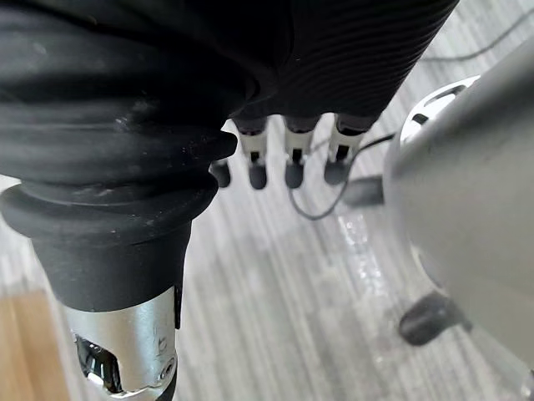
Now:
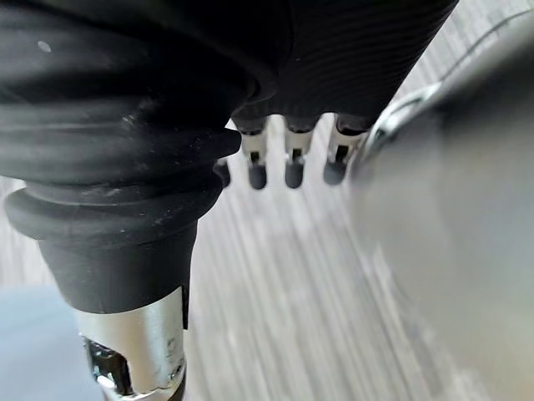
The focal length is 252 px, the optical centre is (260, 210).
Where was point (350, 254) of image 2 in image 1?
[275, 275]
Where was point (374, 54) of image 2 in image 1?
on the gripper
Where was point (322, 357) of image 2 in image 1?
[249, 380]
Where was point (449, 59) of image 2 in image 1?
hidden
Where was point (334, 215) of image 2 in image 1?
[261, 236]
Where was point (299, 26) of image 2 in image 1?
on the gripper
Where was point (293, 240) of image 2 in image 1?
[222, 261]
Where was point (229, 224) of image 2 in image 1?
hidden
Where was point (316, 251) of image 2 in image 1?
[244, 272]
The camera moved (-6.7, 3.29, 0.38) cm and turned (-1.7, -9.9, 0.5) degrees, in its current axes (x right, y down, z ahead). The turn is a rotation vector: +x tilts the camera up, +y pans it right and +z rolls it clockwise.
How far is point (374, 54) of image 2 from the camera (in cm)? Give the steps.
Match in image 1: it moves with the camera, so can't triangulate
Depth by eye ≈ 7.4 cm
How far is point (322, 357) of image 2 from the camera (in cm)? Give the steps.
Match in image 1: (249, 380)
Lens distortion: small
With the camera's turn undone = (249, 380) rotated by (1.7, 9.9, -0.5) degrees = (294, 370)
Shift in x = 294 - 322 = -28 px
Pixels from centre = 294 - 260 = 34 px
Depth = (focal length × move right - pixels from centre × move ahead) / shift = (252 × (-6.7) - 34 × 0.38) / (-28) = (-1688.4 - 12.92) / (-28) = -1701.32 / (-28) = 60.8 cm
